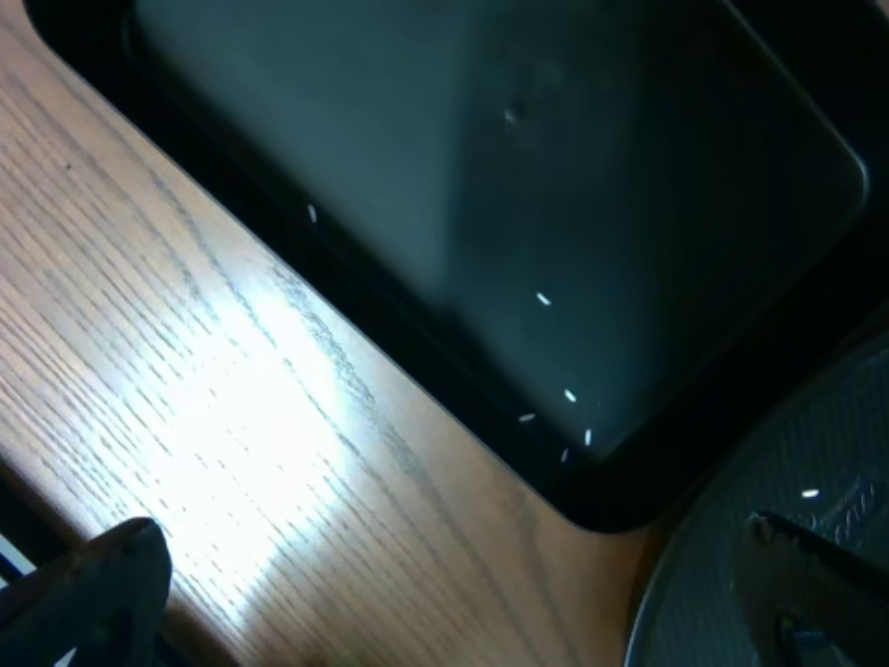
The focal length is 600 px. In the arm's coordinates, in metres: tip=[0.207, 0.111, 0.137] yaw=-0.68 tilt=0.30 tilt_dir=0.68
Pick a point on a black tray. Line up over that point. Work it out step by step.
Black tray: pixel (606, 195)
Going straight down, the gripper lands at: (428, 360)
Gap right in the picture ≈ 0.068 m
Gap up in the picture ≈ 0.064 m
Picture right, in the arm's axes = (cos(yaw), sin(yaw)) = (cos(-0.68), sin(-0.68)) = (0.778, -0.629)
Picture up, in the arm's axes = (-sin(yaw), cos(yaw)) = (0.629, 0.778)
Move = gap right × picture right + gap up × picture up = 0.068 × (0.778, -0.629) + 0.064 × (0.629, 0.778) = (0.093, 0.007) m
Goal = tip + move = (0.207, 0.111) + (0.093, 0.007) = (0.300, 0.118) m
Length of the move = √(0.093² + 0.007²) = 0.093 m
Lined up already (within 0.02 m)? 0.093 ≥ 0.02, so no
